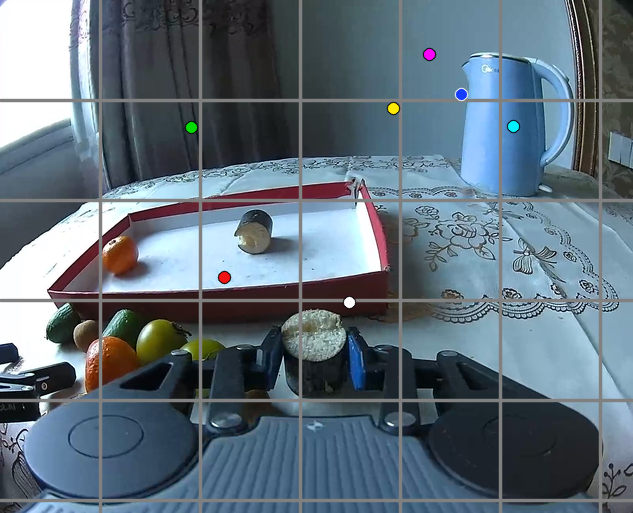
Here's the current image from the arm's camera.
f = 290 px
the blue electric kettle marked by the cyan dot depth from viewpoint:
334 mm.
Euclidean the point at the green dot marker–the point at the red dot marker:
872 mm.
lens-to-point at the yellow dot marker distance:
1004 mm.
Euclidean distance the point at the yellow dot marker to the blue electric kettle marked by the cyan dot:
775 mm.
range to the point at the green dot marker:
891 mm.
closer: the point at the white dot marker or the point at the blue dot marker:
The point at the white dot marker.
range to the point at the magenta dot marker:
824 mm.
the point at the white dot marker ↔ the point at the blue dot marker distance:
1037 mm.
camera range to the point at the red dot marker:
254 mm.
